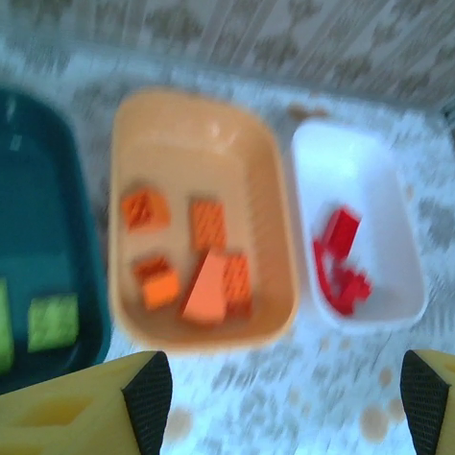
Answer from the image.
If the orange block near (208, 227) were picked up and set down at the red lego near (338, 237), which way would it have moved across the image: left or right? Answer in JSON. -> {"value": "right"}
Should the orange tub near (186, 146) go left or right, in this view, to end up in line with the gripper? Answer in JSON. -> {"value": "right"}
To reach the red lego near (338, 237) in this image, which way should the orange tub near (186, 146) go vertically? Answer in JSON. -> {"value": "down"}
